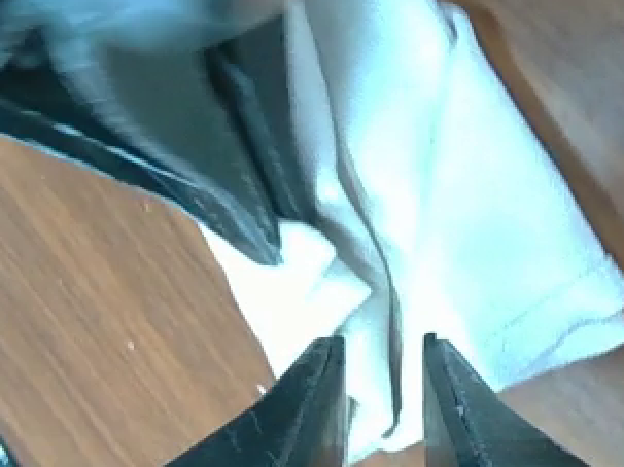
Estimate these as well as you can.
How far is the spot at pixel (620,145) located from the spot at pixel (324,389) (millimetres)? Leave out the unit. 97
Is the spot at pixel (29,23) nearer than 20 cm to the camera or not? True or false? True
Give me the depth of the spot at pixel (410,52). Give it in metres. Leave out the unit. 0.185
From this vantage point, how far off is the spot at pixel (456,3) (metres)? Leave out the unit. 0.186
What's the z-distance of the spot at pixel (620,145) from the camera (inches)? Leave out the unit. 6.8
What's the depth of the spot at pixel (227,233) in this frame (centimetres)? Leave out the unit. 20.0
